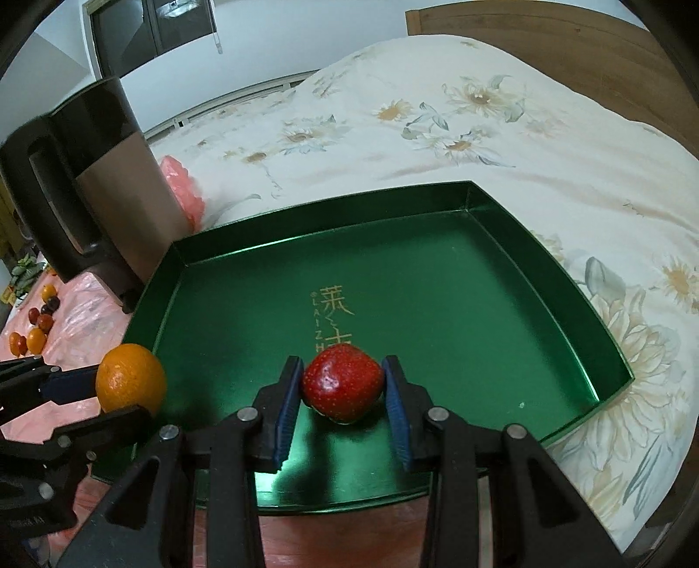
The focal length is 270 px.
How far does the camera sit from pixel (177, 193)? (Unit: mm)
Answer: Roughly 300 millimetres from the viewpoint.
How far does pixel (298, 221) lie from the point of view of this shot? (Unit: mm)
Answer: Its depth is about 229 millimetres.
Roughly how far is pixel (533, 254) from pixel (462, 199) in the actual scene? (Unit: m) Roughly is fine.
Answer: Estimated: 0.10 metres.
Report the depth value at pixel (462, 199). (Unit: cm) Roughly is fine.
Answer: It's 23 centimetres away.
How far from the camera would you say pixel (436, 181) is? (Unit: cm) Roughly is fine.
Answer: 27 centimetres, roughly.
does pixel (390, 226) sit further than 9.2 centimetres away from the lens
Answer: yep
